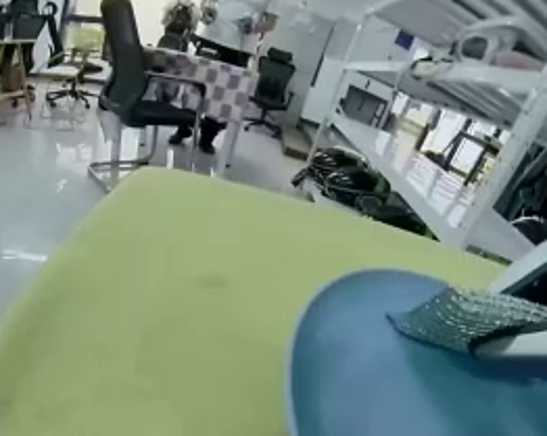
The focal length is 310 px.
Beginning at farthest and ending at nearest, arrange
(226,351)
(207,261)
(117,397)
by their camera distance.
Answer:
(207,261) > (226,351) > (117,397)

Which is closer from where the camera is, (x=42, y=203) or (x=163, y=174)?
(x=163, y=174)

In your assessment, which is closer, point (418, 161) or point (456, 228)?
point (456, 228)

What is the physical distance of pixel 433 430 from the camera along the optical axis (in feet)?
0.452

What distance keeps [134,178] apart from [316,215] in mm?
198

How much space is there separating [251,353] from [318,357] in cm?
4.0

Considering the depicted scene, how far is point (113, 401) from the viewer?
0.389 feet

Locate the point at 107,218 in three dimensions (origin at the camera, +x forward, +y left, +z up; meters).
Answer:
(0.246, 0.132, 0.005)

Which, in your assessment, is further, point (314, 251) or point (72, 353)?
point (314, 251)

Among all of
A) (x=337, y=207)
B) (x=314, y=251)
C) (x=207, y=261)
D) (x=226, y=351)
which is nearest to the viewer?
(x=226, y=351)

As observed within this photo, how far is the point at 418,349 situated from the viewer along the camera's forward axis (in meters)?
0.176

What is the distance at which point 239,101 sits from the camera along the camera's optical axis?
202.5 cm

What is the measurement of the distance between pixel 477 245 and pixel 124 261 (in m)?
0.841

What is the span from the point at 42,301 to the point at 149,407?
0.289ft

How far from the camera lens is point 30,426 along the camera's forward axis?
0.308 ft

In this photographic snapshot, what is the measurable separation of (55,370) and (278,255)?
185 mm

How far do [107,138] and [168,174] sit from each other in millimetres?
2061

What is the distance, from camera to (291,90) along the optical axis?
508.1 centimetres

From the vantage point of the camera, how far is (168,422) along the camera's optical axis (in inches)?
4.65

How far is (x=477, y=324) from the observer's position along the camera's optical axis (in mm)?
147

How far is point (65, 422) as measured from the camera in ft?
0.333

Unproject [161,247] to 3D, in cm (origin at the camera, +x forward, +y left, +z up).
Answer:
(23.3, 8.4, -2.0)

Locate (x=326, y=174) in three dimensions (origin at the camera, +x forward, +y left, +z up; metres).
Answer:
(2.213, -0.363, 0.311)
